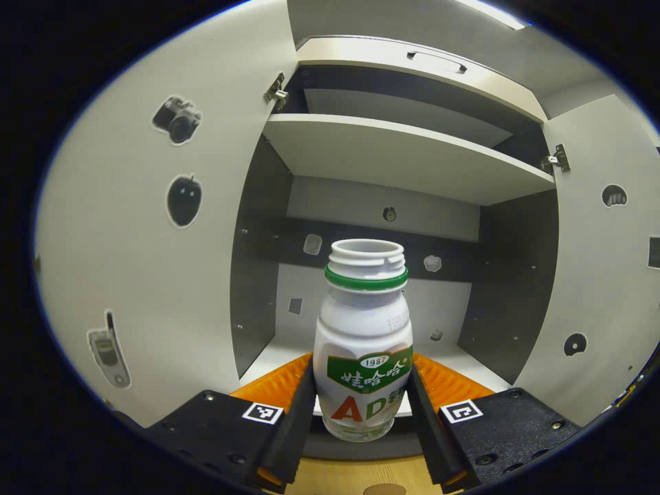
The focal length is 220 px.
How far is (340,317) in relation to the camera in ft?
0.282

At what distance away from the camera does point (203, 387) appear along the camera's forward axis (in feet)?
0.495

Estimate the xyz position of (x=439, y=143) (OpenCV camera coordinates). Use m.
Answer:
(0.145, -0.166, 0.244)

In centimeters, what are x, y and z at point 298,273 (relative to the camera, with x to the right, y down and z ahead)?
(-7.4, 6.8, 51.1)

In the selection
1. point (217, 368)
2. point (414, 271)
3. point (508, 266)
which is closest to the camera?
point (217, 368)

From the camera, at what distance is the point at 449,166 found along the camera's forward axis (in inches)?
12.17

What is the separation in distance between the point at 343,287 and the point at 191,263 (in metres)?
0.146

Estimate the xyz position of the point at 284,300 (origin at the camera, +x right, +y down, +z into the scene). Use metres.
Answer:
(-0.113, 0.142, 0.509)

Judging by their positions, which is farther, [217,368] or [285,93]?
[285,93]

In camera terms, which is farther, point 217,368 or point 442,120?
point 442,120

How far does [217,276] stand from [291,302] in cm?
32.7

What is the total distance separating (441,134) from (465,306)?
0.502 meters

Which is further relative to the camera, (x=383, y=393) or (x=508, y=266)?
(x=508, y=266)

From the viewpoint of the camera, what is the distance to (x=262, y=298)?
40.6 cm

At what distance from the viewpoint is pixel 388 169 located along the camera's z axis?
0.393 m

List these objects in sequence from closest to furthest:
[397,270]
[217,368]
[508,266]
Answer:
1. [397,270]
2. [217,368]
3. [508,266]

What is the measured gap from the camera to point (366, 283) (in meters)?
0.079

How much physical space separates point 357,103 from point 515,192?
397mm

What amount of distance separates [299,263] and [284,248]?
0.176ft

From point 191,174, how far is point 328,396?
196mm

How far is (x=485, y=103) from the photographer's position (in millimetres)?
245

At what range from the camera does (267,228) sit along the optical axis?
40.1cm

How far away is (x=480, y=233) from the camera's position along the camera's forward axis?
488 millimetres
